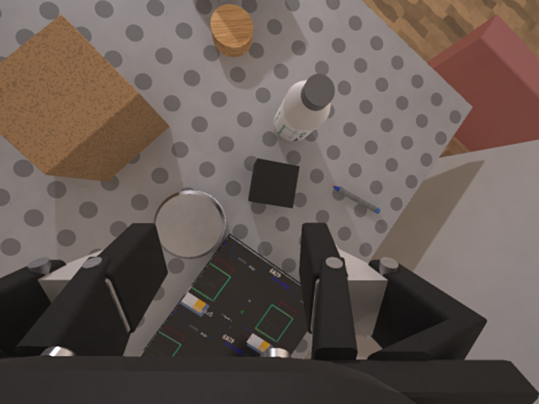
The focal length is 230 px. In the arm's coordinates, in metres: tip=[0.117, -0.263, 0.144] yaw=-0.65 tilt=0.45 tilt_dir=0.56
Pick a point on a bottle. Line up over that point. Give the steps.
Bottle: pixel (304, 108)
Spot straight below the gripper: (233, 211)
Offset right in the picture ≈ 0.073 m
Offset up in the picture ≈ 0.109 m
Picture right, in the arm's axes = (cos(yaw), sin(yaw)) = (cos(-0.65), sin(-0.65)) = (0.796, -0.605)
Picture up, in the arm's axes = (-sin(yaw), cos(yaw)) = (0.605, 0.796)
Move = offset right × picture right + offset up × picture up = 0.073 × (0.796, -0.605) + 0.109 × (0.605, 0.796) = (0.124, 0.043) m
New position = tip + move = (0.117, -0.263) + (0.124, 0.043) = (0.241, -0.220) m
Distance to move = √(0.124² + 0.043²) = 0.131 m
Lined up before the move (within 0.02 m)? 0.131 ≥ 0.02, so no
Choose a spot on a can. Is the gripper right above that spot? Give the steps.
Can: pixel (189, 224)
Spot straight below the gripper: (233, 211)
Offset right in the picture ≈ -0.052 m
Offset up in the picture ≈ -0.013 m
Picture right, in the arm's axes = (cos(yaw), sin(yaw)) = (cos(-0.65), sin(-0.65)) = (0.796, -0.605)
Picture up, in the arm's axes = (-sin(yaw), cos(yaw)) = (0.605, 0.796)
Move = offset right × picture right + offset up × picture up = -0.052 × (0.796, -0.605) + (-0.013) × (0.605, 0.796) = (-0.049, 0.021) m
New position = tip + move = (0.117, -0.263) + (-0.049, 0.021) = (0.068, -0.242) m
Distance to move = √((-0.049)² + 0.021²) = 0.053 m
Lined up (within 0.02 m)? 0.053 ≥ 0.02, so no
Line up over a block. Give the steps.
Block: pixel (274, 183)
Spot straight below the gripper: (233, 211)
Offset right in the picture ≈ 0.049 m
Offset up in the picture ≈ 0.037 m
Picture right, in the arm's axes = (cos(yaw), sin(yaw)) = (cos(-0.65), sin(-0.65)) = (0.796, -0.605)
Picture up, in the arm's axes = (-sin(yaw), cos(yaw)) = (0.605, 0.796)
Move = offset right × picture right + offset up × picture up = 0.049 × (0.796, -0.605) + 0.037 × (0.605, 0.796) = (0.061, 0.000) m
New position = tip + move = (0.117, -0.263) + (0.061, 0.000) = (0.178, -0.263) m
Distance to move = √(0.061² + 0.000²) = 0.061 m
Lined up before the move (within 0.02 m)? 0.061 ≥ 0.02, so no
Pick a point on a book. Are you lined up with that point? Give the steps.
Book: pixel (234, 309)
Spot straight below the gripper: (233, 211)
Offset right in the picture ≈ 0.000 m
Offset up in the picture ≈ -0.128 m
Picture right, in the arm's axes = (cos(yaw), sin(yaw)) = (cos(-0.65), sin(-0.65)) = (0.796, -0.605)
Picture up, in the arm's axes = (-sin(yaw), cos(yaw)) = (0.605, 0.796)
Move = offset right × picture right + offset up × picture up = 0.000 × (0.796, -0.605) + (-0.128) × (0.605, 0.796) = (-0.077, -0.102) m
New position = tip + move = (0.117, -0.263) + (-0.077, -0.102) = (0.040, -0.365) m
Distance to move = √((-0.077)² + (-0.102)²) = 0.128 m
Lined up (within 0.02 m)? 0.128 ≥ 0.02, so no
